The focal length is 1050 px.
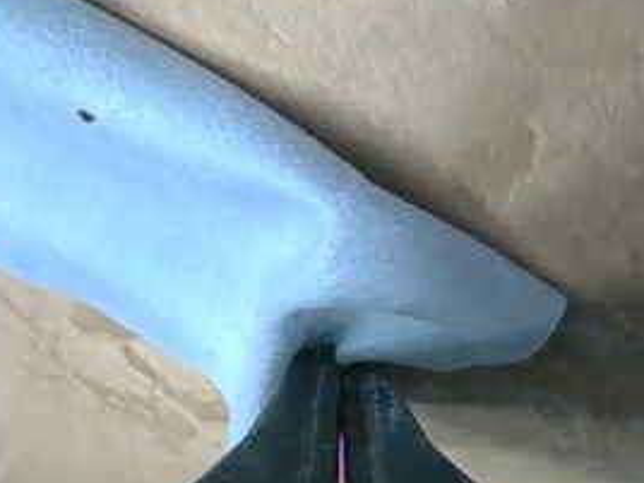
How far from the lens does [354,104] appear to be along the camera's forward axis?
0.371 ft

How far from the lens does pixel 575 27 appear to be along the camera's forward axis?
0.304 ft

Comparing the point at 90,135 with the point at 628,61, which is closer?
the point at 628,61

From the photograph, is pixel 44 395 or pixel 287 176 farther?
pixel 44 395

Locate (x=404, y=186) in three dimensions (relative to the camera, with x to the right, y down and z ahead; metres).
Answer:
(0.009, -0.006, 0.118)

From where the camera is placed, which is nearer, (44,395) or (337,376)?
(337,376)

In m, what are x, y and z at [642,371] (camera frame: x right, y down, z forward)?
(0.037, 0.015, 0.120)

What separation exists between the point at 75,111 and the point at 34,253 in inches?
1.52

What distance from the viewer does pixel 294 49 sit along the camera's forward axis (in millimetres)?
111

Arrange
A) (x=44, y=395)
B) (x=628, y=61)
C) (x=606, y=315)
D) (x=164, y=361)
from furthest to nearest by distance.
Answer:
(x=44, y=395), (x=164, y=361), (x=606, y=315), (x=628, y=61)

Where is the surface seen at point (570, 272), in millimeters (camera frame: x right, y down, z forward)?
(27, 3, 114)

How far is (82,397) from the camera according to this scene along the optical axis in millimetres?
205

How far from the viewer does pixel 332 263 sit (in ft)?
0.39

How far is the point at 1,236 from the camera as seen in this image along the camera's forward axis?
162mm

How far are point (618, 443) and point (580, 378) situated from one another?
0.01 m

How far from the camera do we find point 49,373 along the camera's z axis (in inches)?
8.04

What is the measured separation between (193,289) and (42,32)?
0.04 metres

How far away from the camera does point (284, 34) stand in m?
0.11

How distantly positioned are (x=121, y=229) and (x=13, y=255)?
0.093 feet

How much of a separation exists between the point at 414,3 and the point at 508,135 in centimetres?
1.7

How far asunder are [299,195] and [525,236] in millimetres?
26

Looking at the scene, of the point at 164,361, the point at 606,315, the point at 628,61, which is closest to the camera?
the point at 628,61

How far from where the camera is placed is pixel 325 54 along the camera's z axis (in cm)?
11.0
